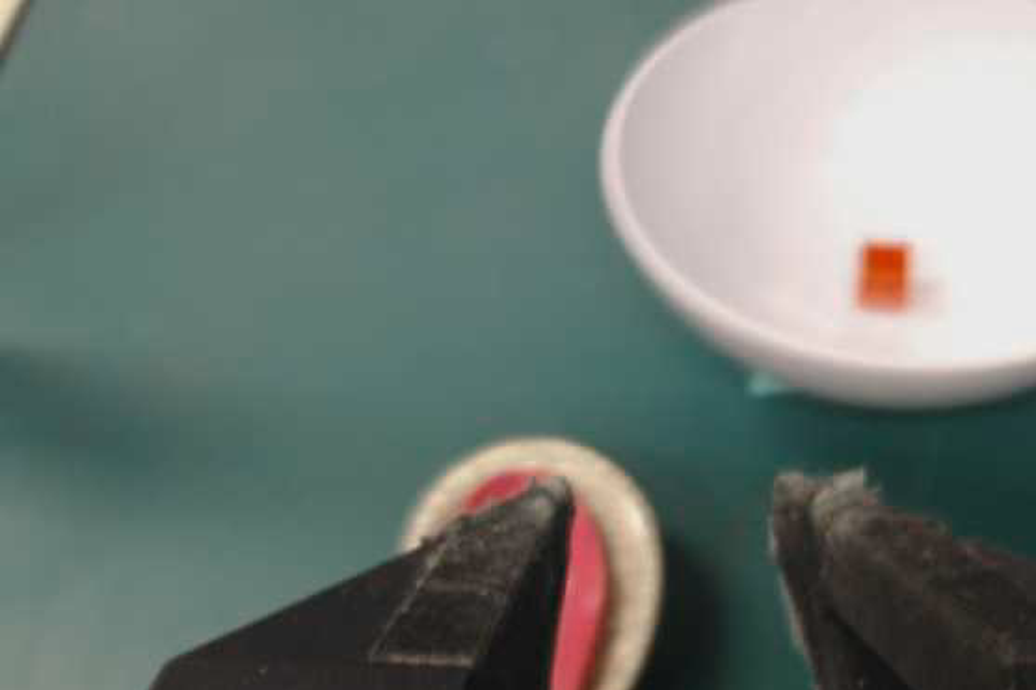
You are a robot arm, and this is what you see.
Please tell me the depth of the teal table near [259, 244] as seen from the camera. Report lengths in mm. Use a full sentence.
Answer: The teal table near [259, 244] has a depth from the camera of 404 millimetres.
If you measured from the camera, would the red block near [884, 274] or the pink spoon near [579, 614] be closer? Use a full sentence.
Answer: When the red block near [884, 274] and the pink spoon near [579, 614] are compared by distance to the camera, the closer is the pink spoon.
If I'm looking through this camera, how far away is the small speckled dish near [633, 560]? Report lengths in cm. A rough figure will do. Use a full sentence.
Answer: The small speckled dish near [633, 560] lies at roughly 29 centimetres from the camera.
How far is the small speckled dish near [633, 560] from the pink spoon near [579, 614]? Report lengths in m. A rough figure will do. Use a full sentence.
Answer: distance from the small speckled dish near [633, 560] to the pink spoon near [579, 614] is roughly 0.02 metres
